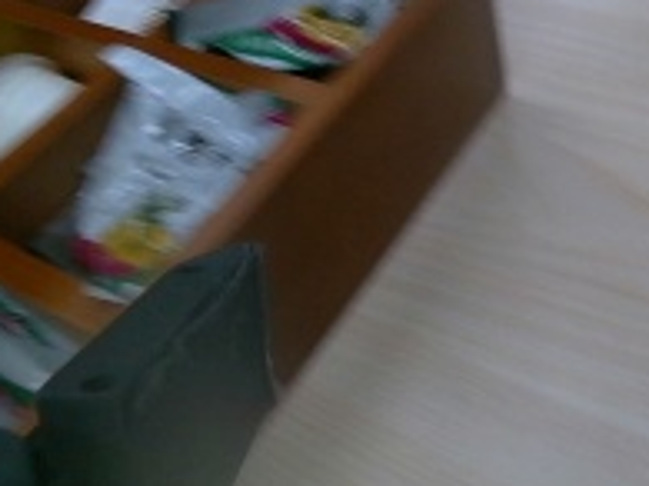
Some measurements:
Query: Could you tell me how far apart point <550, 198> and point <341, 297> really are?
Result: 6.3 centimeters
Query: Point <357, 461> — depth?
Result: 16.4 centimeters
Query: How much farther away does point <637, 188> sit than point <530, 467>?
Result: 3.3 centimeters
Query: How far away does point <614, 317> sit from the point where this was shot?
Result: 16.3 centimeters
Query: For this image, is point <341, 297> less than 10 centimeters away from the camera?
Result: no
